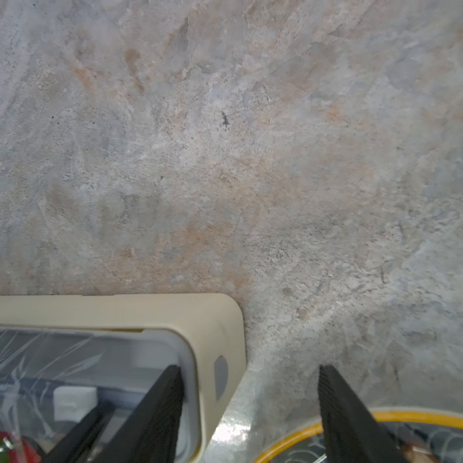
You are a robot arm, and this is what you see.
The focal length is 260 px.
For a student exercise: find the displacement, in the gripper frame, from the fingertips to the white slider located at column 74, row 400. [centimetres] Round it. 7 centimeters left, 1 centimeter down and 0 centimeters forward, relative to the hand.
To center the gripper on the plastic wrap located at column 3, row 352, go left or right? I'm going with left.
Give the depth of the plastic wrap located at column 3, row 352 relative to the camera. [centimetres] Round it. The depth is 12 centimeters.
